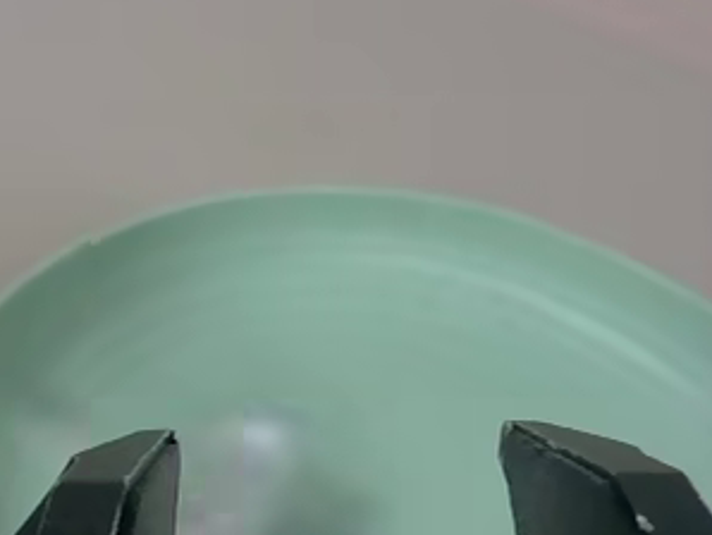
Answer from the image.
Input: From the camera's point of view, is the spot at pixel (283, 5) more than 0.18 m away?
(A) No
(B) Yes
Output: B
